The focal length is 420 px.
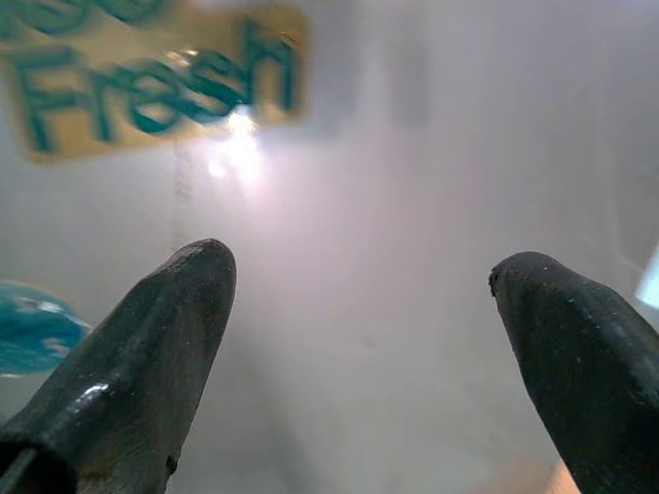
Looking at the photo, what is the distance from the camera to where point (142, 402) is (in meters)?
0.060

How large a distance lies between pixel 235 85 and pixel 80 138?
0.216ft

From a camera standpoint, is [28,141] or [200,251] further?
[28,141]

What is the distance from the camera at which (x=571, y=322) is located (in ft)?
0.232

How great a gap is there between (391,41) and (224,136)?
3.13 inches

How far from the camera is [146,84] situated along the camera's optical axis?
0.530ft

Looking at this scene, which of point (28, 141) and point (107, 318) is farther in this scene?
point (28, 141)

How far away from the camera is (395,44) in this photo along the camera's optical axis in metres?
0.172

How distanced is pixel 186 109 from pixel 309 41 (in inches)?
2.21

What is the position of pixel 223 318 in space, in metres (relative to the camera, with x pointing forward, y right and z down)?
(0.094, -0.024, 0.017)

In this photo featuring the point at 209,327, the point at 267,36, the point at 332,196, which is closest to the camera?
the point at 209,327

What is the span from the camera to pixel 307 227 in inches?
8.52

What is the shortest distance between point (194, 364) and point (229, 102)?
0.408 ft

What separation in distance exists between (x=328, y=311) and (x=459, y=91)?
0.139m

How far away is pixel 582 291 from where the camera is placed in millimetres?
72

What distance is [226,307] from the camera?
0.095 meters

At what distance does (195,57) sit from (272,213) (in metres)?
0.078

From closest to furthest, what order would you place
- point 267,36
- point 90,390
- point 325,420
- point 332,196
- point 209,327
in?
point 90,390 < point 209,327 < point 267,36 < point 332,196 < point 325,420

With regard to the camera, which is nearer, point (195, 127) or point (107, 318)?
point (107, 318)

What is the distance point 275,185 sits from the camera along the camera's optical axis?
0.200 meters

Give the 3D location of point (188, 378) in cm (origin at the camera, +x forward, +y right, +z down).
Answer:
(7.5, -2.5, 2.4)

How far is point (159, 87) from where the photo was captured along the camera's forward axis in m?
0.163

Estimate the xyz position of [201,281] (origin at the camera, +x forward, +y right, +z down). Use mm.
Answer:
(81, -25, 8)
